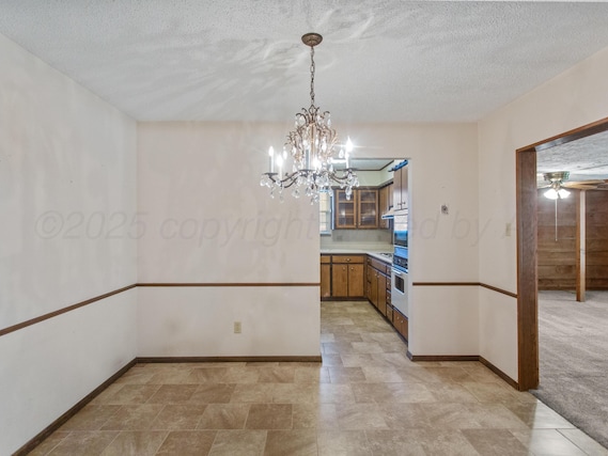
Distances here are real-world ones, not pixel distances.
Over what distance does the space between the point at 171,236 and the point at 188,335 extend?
106 cm

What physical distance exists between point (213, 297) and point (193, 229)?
748mm

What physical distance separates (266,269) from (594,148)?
4047 mm

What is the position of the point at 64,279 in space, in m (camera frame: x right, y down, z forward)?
(-1.77, 0.38, 2.47)

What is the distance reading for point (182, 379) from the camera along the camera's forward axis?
10.2 feet

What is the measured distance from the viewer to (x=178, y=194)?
3498 millimetres

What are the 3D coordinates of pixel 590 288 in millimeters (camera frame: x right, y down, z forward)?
(6391, 1361, 7375)

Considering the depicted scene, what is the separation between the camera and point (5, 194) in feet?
6.53

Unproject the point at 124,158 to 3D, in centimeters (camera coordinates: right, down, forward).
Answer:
(-175, -68, 327)

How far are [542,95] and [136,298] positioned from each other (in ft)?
13.6

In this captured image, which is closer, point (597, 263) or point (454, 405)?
point (454, 405)

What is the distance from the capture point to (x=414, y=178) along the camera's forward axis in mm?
3545

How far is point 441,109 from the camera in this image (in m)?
3.11

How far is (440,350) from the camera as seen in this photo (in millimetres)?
3523

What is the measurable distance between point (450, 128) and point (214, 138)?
8.22 feet

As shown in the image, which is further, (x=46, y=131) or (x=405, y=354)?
(x=405, y=354)

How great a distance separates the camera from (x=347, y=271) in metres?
6.11

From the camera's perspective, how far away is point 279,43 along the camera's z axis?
6.58ft

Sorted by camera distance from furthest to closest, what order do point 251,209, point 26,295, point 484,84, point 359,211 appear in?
point 359,211 > point 251,209 > point 484,84 > point 26,295

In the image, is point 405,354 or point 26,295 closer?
point 26,295

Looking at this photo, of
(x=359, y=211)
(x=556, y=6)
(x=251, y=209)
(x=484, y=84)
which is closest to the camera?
(x=556, y=6)

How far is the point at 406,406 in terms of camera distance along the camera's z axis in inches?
103

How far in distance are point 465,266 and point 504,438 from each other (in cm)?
169
